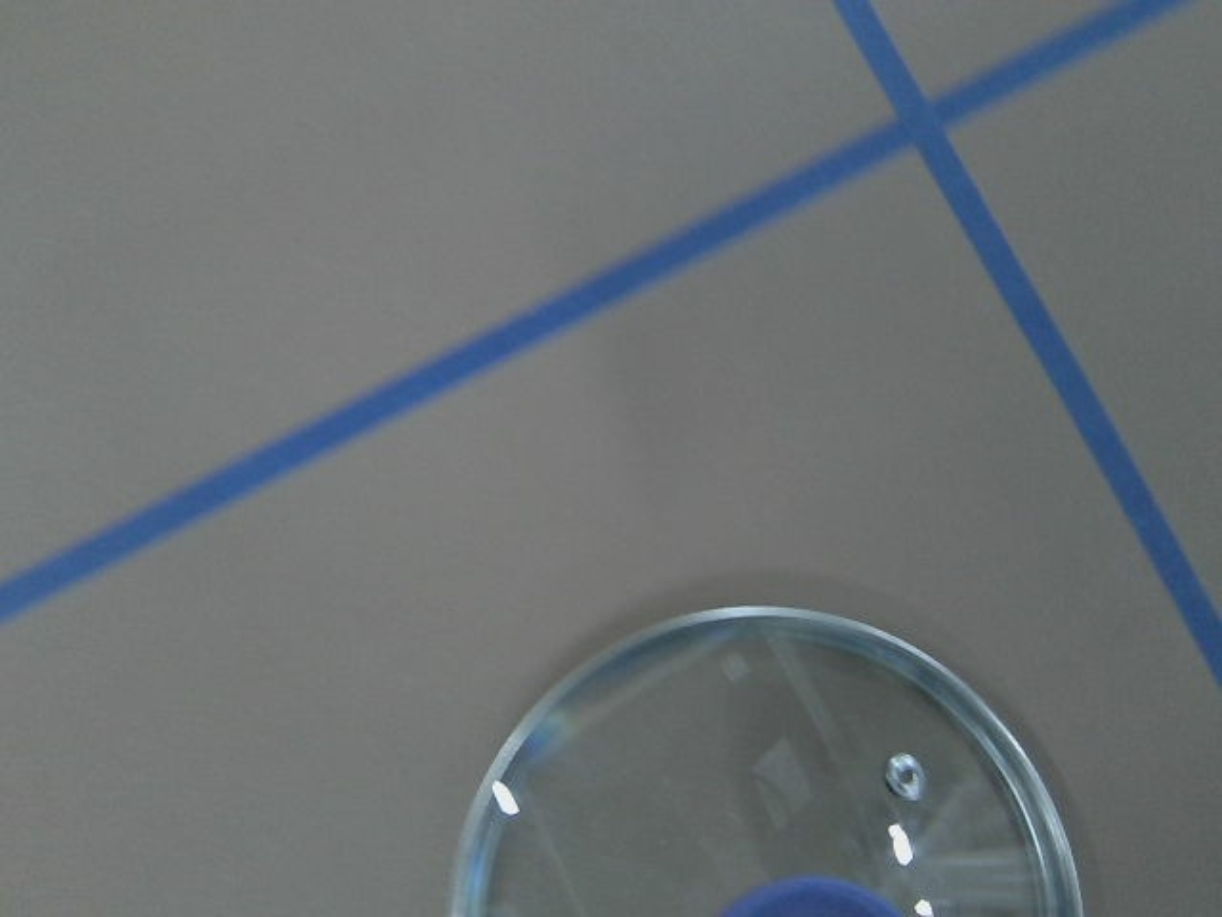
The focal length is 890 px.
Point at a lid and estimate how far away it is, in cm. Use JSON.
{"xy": [753, 763], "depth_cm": 25.7}
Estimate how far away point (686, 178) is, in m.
0.27
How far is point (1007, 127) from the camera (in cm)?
27.5
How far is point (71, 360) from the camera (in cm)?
26.1
